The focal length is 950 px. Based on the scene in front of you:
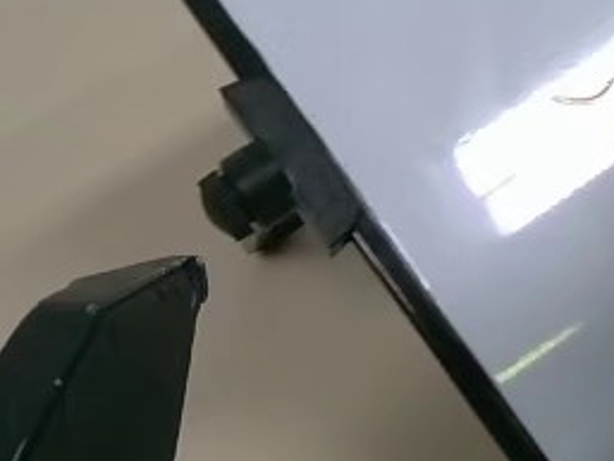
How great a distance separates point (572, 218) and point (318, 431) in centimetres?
8.5

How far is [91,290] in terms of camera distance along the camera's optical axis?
8.8 cm

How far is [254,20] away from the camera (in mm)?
164

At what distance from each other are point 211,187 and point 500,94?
0.166 ft

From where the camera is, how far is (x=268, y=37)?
16.3cm

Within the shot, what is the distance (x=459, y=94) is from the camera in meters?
0.158

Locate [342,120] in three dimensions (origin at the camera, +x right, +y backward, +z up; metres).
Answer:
(0.006, -0.159, 0.018)

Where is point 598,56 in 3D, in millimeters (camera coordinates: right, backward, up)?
(50, -158, 30)

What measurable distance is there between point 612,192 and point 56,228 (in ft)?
0.598

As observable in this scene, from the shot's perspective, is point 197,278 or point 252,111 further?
point 252,111

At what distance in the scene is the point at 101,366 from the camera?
0.256 ft

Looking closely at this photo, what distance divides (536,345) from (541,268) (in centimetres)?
1.2

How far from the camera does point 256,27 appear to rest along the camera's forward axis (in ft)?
0.537

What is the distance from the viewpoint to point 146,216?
0.277m

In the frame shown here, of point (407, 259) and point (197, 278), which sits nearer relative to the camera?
point (197, 278)

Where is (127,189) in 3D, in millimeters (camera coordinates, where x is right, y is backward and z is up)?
(-52, -287, 12)

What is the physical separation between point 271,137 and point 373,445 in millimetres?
79

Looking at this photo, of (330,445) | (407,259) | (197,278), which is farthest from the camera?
(330,445)

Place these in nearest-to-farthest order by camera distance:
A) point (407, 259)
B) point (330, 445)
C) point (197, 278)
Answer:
1. point (197, 278)
2. point (407, 259)
3. point (330, 445)

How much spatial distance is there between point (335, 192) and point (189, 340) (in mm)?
55

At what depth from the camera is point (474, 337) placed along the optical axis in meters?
0.149

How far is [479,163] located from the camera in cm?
15.5
